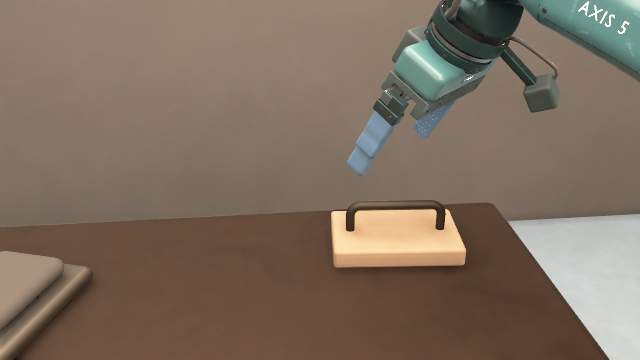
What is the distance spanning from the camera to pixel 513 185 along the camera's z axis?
7.117 ft

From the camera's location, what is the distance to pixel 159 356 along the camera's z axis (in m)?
0.504

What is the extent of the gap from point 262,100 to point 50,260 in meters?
1.416

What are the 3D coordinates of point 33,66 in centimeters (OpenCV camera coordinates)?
(-90.0, -35.7, 183.0)

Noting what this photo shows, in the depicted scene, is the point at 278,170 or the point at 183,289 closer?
the point at 183,289

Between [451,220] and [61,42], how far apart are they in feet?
5.116

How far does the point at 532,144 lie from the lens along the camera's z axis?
210.0 cm

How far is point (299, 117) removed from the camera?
77.93 inches

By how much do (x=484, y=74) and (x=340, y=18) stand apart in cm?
135.1

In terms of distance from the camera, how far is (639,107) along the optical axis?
2.072 meters

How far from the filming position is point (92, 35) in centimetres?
180.4

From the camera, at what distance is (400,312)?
0.553 metres

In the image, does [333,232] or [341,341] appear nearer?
[341,341]

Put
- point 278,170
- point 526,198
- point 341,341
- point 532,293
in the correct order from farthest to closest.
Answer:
point 526,198 → point 278,170 → point 532,293 → point 341,341

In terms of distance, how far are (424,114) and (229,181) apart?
63.21 inches

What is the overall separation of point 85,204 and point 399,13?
126.0cm

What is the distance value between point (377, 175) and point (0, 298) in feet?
5.459

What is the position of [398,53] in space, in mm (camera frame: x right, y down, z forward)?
(74, -118, 545)

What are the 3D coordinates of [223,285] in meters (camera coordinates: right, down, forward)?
(-0.098, 0.108, 0.594)

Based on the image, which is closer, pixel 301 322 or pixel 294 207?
pixel 301 322

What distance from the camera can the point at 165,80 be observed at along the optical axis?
188.5 centimetres

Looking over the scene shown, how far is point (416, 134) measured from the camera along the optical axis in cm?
204.4

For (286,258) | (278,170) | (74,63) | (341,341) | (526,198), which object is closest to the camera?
(341,341)
